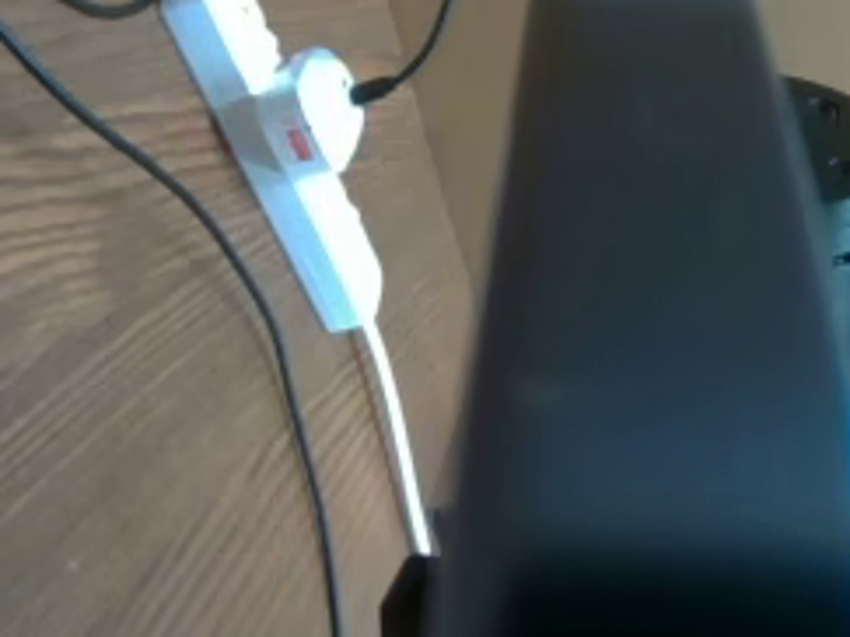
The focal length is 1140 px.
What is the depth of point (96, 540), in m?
0.390
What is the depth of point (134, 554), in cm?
40.9
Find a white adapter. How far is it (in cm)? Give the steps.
Position in the image: (292, 120)
Opposite edges: (243, 166), (357, 106)
Size in pixels = √((357 - 243)² + (166 - 106)²) = 129 px
Physical size ≈ 6.4 cm
Depth = focal length · physical size / size in pixels = 1140 · 6.4 / 129 = 56.6 cm
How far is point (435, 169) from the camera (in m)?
0.942
